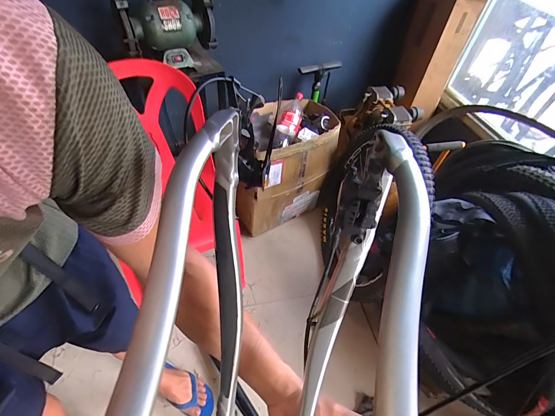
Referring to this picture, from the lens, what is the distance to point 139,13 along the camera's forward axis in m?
0.960

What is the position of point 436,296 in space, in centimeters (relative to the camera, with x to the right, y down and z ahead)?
(50.7, 28.2, 99.9)

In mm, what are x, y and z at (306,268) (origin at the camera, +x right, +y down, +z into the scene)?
(133, 279, 1444)

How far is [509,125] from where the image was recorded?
1559 millimetres

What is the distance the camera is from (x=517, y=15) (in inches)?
46.48

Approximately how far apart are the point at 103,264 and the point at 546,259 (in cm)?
104.4

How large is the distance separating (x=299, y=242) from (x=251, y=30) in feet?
3.032

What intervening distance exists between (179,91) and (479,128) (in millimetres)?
1189

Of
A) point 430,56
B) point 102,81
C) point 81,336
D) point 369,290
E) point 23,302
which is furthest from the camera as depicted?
point 430,56

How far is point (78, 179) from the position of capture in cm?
22.4

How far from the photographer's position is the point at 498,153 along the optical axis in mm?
1087

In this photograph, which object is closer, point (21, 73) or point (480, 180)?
point (21, 73)

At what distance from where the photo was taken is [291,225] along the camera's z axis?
1.531 meters

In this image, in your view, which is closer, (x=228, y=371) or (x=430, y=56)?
(x=228, y=371)

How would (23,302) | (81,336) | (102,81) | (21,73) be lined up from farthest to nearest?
(81,336) → (23,302) → (102,81) → (21,73)

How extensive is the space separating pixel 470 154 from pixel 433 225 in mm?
395

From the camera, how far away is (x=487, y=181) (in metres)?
1.084

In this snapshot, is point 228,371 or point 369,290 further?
point 369,290

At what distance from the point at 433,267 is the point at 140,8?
1.206m

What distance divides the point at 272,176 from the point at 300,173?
0.141 meters

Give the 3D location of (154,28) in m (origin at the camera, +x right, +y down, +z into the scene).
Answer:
(-0.381, -0.557, 0.969)

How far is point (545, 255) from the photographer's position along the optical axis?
31.91 inches

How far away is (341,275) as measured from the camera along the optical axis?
1.099 feet
